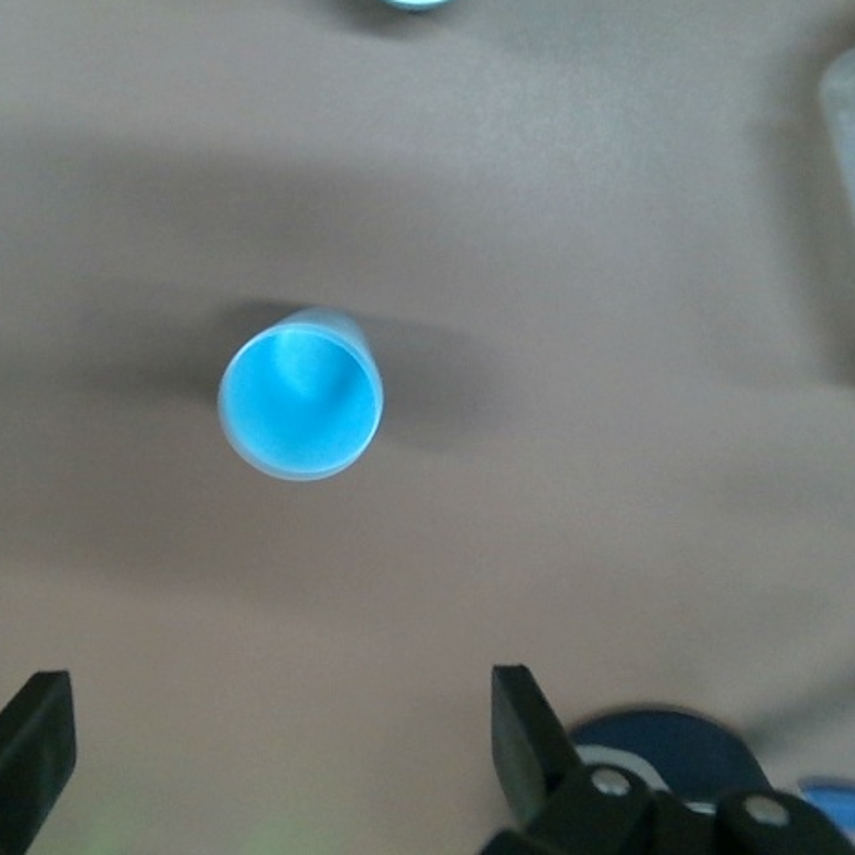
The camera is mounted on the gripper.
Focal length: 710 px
(1) Would a 60 cm advance of the TCP along its approach vector fall short of the cup at column 300, row 399? Answer in JSON.
Solution: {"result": false}
(2) Does the ray from the fingers go within 1.9 cm of the cup at column 300, row 399? Answer in JSON.
Solution: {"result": false}
